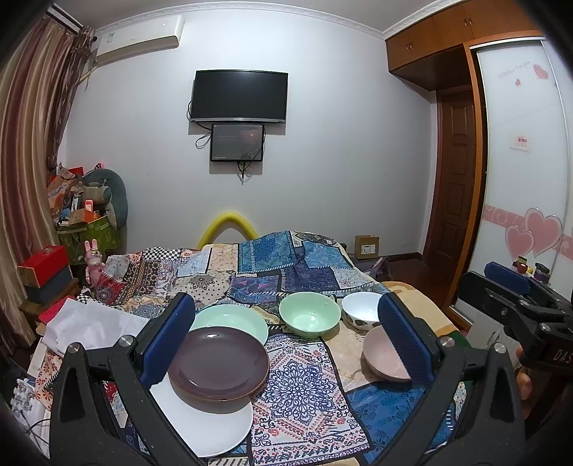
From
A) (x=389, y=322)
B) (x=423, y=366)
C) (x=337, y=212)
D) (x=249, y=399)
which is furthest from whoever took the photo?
(x=337, y=212)

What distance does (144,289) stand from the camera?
0.840m

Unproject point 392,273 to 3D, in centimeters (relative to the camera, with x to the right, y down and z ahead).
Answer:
(109.0, 42.8, 206.6)

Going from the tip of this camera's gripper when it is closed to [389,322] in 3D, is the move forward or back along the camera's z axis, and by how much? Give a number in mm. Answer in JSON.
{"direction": "back", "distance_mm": 35}

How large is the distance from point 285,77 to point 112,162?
158.8 cm

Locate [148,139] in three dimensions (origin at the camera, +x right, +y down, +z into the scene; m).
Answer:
(-1.112, -0.740, 1.392)

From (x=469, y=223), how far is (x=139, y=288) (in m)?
1.928

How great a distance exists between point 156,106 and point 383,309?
6.406 feet

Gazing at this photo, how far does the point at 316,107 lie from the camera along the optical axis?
64.20 inches

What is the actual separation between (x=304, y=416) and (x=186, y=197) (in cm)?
167.8

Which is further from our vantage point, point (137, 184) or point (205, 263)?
point (137, 184)

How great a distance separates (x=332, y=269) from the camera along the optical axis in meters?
0.833

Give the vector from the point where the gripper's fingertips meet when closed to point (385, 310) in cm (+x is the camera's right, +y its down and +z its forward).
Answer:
(5.1, 0.6, -3.0)

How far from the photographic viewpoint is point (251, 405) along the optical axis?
0.902 ft

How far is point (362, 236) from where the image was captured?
177.3 cm

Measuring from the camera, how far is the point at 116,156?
4.412 feet

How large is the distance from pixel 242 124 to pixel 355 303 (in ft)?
4.809

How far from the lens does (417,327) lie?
0.076m

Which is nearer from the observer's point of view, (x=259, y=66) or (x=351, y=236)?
(x=259, y=66)

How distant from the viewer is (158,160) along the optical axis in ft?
4.803

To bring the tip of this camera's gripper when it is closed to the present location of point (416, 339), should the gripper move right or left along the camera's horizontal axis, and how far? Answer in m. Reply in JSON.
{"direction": "right", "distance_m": 0.053}

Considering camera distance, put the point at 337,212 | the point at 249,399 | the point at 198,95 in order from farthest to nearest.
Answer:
the point at 337,212 > the point at 198,95 > the point at 249,399

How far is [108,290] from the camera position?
730 millimetres

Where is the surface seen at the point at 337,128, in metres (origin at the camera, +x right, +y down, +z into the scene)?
(0.439, -0.897, 1.724)

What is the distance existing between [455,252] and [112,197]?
3.127 m

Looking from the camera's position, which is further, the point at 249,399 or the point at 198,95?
the point at 198,95

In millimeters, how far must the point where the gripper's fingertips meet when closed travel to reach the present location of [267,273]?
773
